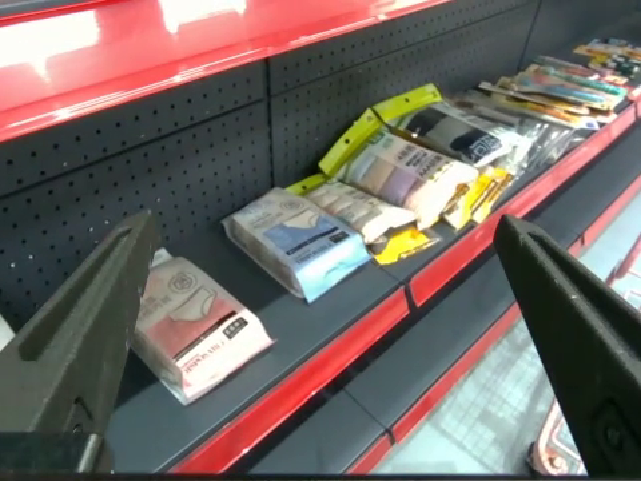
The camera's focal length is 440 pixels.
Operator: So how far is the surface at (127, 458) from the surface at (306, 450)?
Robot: approximately 467 mm
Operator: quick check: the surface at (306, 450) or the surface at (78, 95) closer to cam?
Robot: the surface at (78, 95)
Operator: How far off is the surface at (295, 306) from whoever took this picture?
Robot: approximately 582 mm
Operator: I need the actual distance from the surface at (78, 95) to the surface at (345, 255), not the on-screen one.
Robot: approximately 462 mm
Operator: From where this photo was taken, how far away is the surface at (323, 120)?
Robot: approximately 770 mm
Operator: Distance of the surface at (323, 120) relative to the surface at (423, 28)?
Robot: approximately 283 mm
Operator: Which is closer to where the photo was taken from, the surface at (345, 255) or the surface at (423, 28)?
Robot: the surface at (345, 255)
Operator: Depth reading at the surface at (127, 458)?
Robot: approximately 426 mm
